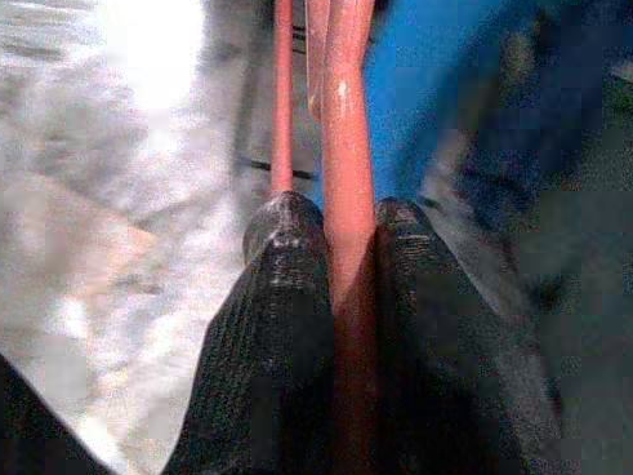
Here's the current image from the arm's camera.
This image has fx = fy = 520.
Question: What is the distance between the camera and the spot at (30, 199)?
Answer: Its depth is about 105.4 cm.

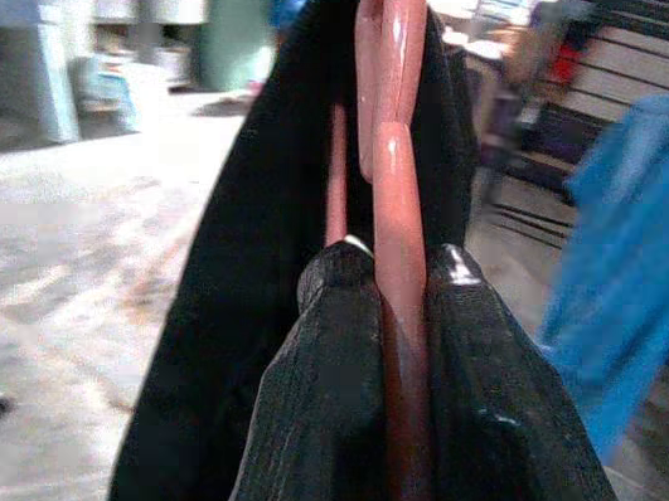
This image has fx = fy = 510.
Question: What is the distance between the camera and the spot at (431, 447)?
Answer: Its depth is about 6.7 cm.

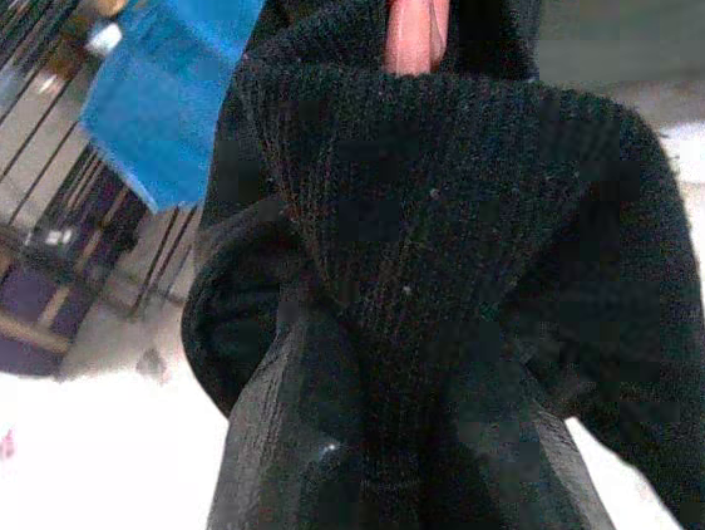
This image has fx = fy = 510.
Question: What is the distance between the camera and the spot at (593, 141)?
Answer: Its depth is about 6.0 cm.

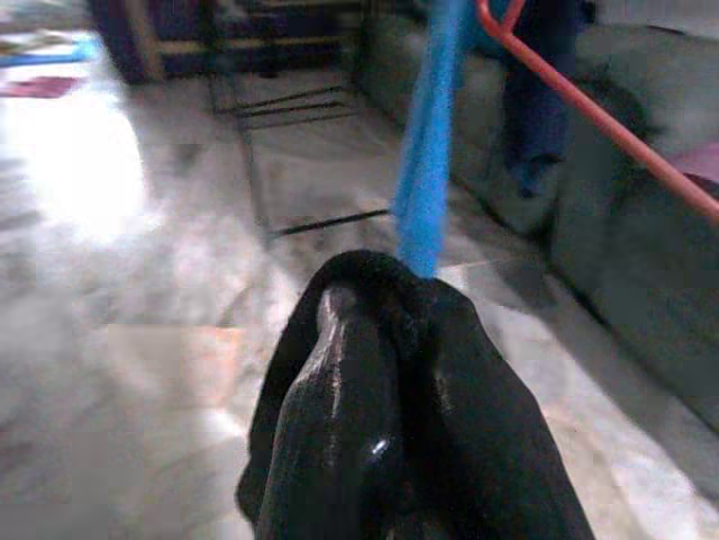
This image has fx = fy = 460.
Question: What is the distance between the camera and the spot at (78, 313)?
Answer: Its depth is about 104.6 cm.

